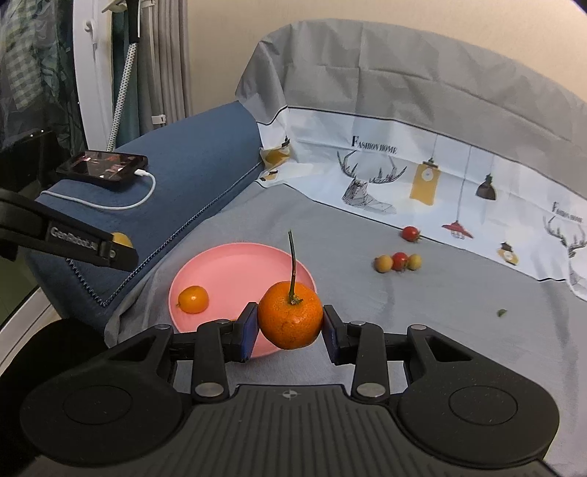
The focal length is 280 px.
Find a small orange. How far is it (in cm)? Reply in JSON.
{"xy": [193, 299], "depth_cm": 33.5}
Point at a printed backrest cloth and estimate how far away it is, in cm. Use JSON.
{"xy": [422, 176], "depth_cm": 60.9}
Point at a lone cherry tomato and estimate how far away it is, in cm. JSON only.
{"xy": [410, 233], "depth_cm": 49.0}
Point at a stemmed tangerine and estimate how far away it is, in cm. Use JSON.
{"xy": [291, 320], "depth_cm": 12.3}
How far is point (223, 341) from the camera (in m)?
0.09
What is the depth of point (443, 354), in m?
0.08
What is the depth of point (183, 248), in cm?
41.0
